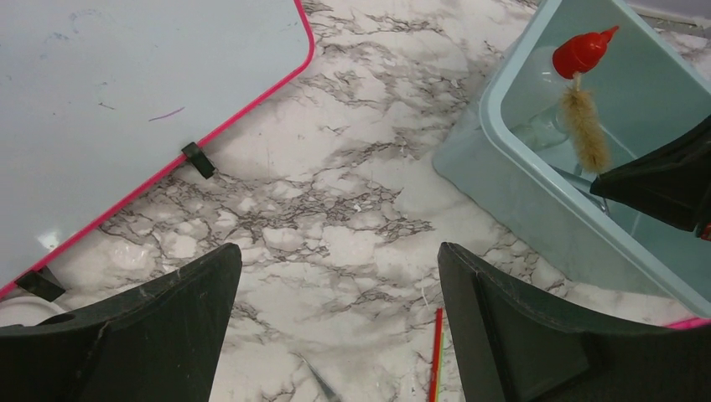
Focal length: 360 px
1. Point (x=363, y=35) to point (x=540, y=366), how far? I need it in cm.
about 42.4 cm
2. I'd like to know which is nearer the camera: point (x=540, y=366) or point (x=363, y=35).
point (x=540, y=366)
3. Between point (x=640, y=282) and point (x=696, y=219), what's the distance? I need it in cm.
about 8.3 cm
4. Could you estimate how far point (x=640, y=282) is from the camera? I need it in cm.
about 33.7 cm
